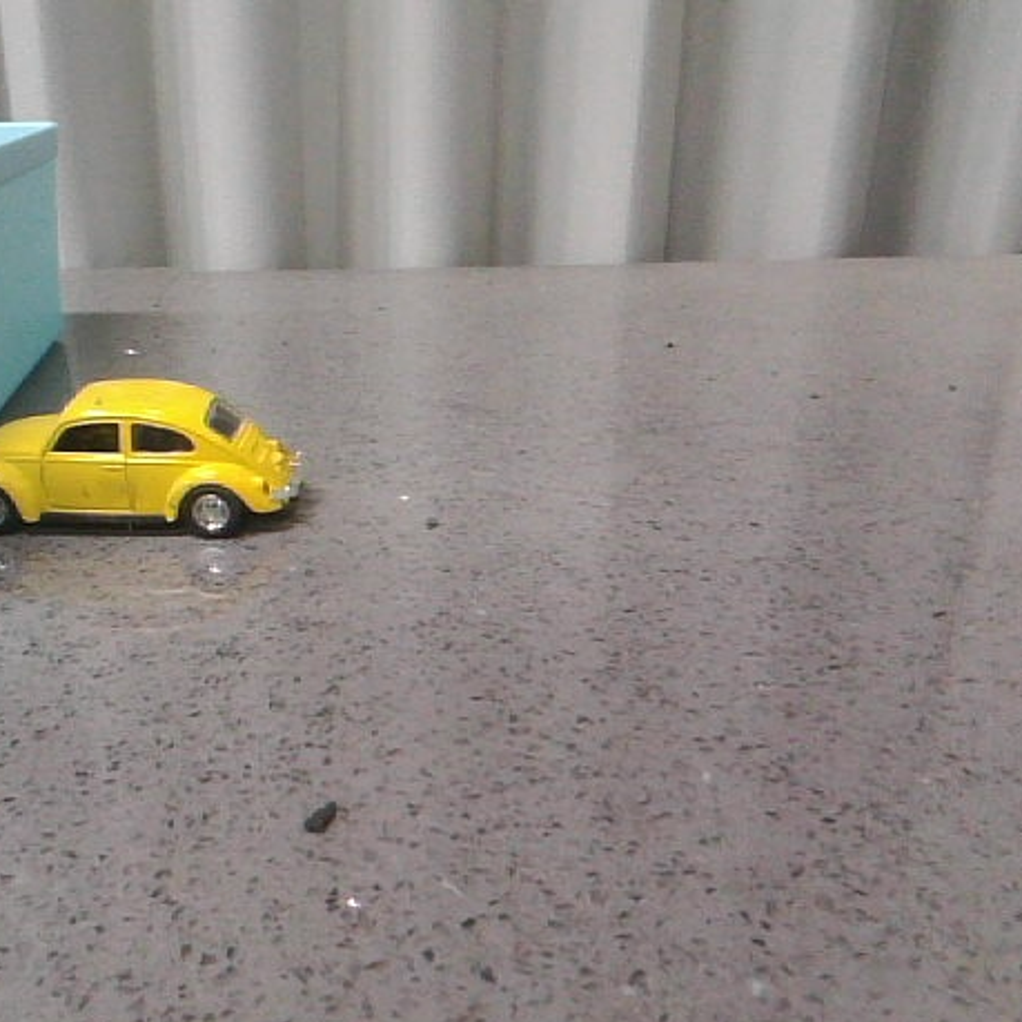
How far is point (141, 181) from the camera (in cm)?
77.4
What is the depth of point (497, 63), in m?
0.76
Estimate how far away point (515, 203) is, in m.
0.78
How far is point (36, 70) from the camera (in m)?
0.68
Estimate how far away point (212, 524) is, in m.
0.33
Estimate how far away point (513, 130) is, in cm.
77.0
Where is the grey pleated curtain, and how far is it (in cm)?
(415, 130), 69.0 cm
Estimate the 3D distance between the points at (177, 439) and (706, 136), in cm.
58.0
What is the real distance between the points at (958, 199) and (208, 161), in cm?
48.7
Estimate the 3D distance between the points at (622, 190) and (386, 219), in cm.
15.4
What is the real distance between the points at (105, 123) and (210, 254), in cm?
11.1
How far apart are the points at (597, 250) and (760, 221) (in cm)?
11.9
